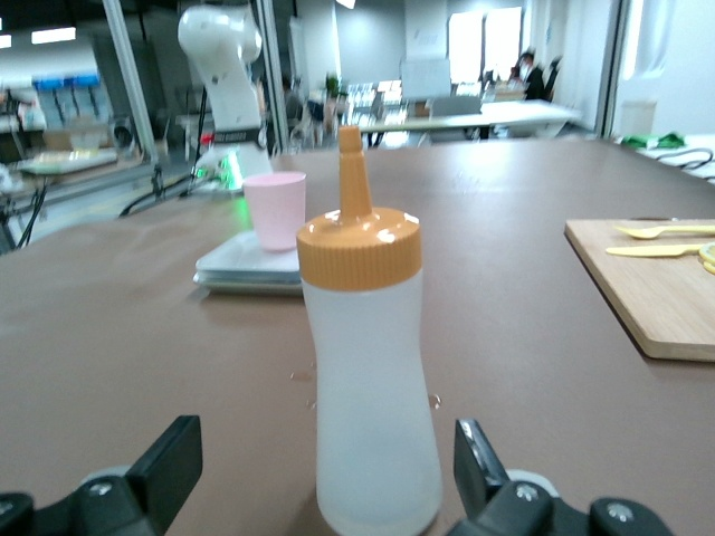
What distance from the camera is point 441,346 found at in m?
0.381

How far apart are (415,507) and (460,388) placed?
0.130 metres

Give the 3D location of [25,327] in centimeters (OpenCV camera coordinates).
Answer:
(-36.5, 6.3, 46.7)

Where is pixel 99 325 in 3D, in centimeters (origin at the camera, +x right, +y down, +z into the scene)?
(-28.0, 6.0, 46.1)

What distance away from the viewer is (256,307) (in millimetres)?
475

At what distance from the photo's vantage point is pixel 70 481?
0.269 metres

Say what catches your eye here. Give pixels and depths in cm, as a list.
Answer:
- bottle (365,379): 18.2 cm

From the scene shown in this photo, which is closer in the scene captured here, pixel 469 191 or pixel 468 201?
pixel 468 201

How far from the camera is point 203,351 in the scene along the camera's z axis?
40.2 cm

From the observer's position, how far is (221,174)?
1.041m

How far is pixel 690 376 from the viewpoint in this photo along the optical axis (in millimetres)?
320

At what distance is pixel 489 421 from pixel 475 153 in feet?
3.930

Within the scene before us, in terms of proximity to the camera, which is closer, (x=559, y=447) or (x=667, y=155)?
(x=559, y=447)

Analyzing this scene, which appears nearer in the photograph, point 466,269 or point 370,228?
point 370,228

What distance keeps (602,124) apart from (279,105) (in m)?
1.187

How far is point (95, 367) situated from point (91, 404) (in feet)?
0.189

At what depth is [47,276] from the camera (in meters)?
0.608

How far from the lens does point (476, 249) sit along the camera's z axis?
592 millimetres
